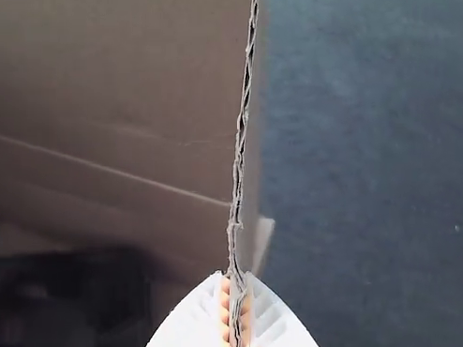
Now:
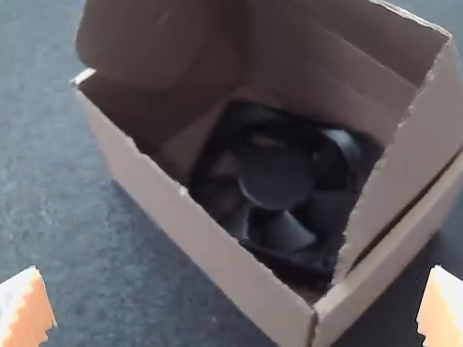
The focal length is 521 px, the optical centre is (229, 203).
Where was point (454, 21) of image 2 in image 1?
[294, 98]
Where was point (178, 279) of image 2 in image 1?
out of view
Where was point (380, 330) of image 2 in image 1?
out of view
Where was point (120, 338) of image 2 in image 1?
out of view
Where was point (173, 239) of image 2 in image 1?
out of view
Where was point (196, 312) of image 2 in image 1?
out of view
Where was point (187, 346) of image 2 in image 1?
out of view
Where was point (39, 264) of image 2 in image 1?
out of view
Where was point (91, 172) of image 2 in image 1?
out of view
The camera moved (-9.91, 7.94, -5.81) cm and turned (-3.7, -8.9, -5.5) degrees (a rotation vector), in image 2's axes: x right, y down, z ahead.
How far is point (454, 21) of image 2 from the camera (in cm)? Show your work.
Same point in image 1: (294, 98)
Lens distortion: too large to triangulate
Depth ≈ 42.0 cm
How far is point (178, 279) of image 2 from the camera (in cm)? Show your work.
Same point in image 1: out of view, so can't triangulate
Depth ≈ 29.2 cm
